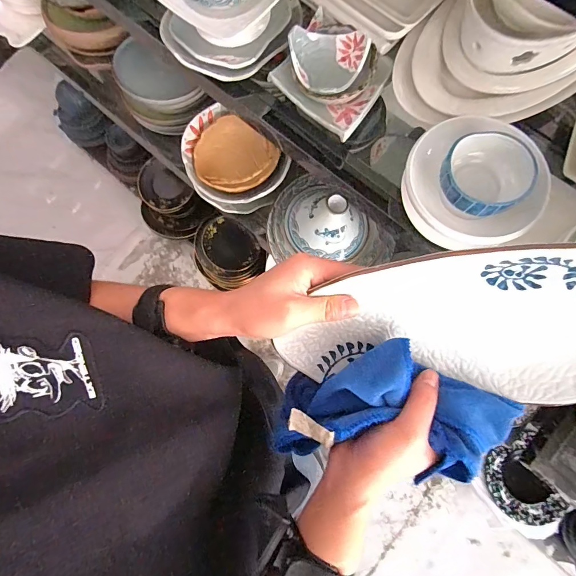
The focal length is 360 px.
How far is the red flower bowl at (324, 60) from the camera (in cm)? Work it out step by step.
Edge pixels: (288, 43), (371, 43)
Actual span ≈ 13.1 cm
Span in pixels = 371 − 288 = 83 px
Depth = focal length × actual span / span in pixels = 360 × 13.1 / 83 = 56.8 cm
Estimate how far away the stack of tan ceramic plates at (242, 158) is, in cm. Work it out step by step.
Edge pixels: (201, 131), (265, 181)
Actual span ≈ 19.9 cm
Span in pixels = √((265 − 201)² + (181 − 131)²) = 81 px
Depth = focal length × actual span / span in pixels = 360 × 19.9 / 81 = 88.4 cm
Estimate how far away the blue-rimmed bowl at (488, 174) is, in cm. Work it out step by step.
Edge pixels: (439, 173), (538, 173)
Actual span ≈ 14.2 cm
Span in pixels = 538 − 439 = 99 px
Depth = focal length × actual span / span in pixels = 360 × 14.2 / 99 = 51.6 cm
